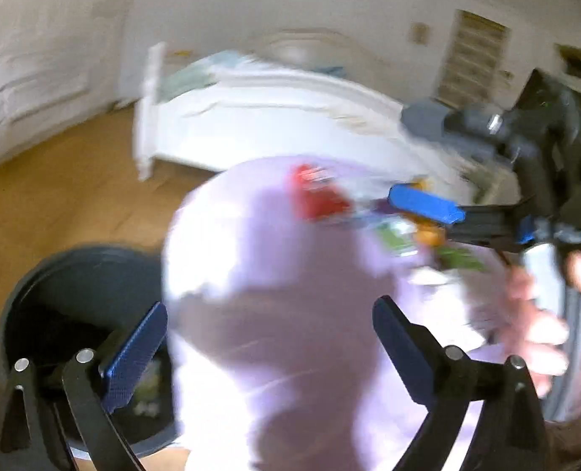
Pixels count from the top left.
<question>For this image, determine the depth of the point at column 190, row 45. [inches] Round it. Answer in JSON.</question>
<answer>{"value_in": 80}</answer>
<question>Tell me how far into the scene the point at column 64, row 261 sits, measured from the camera. [inches] Round it. Answer in JSON.</question>
<answer>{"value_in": 10}</answer>
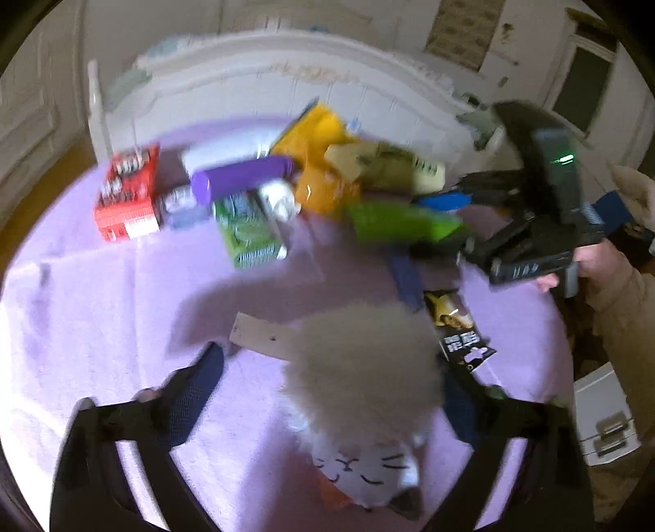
<question>For this image, determine the depth of the point at column 357, row 256. [inches] Round it. Answer in JSON.</question>
<answer>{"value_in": 7}</answer>
<question>Tell me how far into the scene the point at column 363, row 352 sits, measured from the camera. [inches] Round it. Answer in JSON.</question>
<answer>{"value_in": 5}</answer>
